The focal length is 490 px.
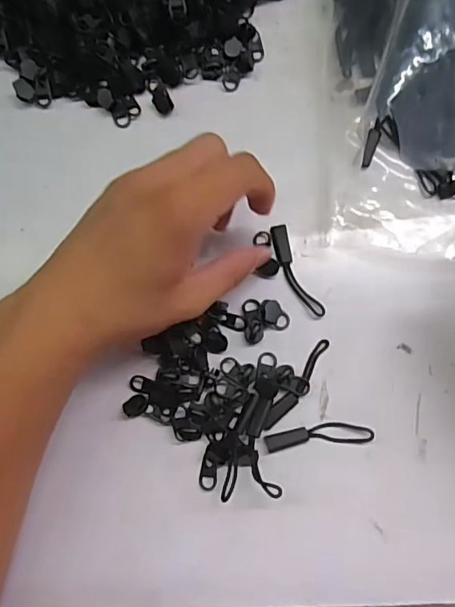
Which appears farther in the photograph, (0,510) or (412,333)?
(412,333)

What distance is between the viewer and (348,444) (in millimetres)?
274

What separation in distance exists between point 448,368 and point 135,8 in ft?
0.934

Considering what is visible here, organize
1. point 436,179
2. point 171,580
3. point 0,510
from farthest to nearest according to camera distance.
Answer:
1. point 436,179
2. point 171,580
3. point 0,510

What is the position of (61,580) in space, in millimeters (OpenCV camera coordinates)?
(-90, 150, 263)

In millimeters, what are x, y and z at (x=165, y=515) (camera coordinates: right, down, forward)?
(-34, 117, 269)

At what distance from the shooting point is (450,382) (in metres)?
0.279

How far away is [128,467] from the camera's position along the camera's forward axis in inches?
10.81

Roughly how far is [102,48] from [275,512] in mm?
293

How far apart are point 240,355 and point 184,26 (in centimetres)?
20.4

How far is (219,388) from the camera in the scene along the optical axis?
275 mm

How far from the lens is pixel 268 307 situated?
27.8 centimetres

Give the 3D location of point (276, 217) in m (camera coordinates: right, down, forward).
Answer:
(0.030, -0.052, 0.294)

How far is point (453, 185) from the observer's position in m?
0.291

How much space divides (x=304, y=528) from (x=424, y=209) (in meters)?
0.198

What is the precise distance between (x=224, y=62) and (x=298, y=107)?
55 millimetres

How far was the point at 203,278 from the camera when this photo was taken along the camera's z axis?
0.779ft

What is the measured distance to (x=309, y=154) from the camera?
0.302 meters

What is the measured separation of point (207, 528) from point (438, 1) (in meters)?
0.284

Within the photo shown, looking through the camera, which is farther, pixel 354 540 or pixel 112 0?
pixel 112 0

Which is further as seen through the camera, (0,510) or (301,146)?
(301,146)

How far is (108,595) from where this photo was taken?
0.855 feet

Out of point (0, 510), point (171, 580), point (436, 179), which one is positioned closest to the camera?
point (0, 510)
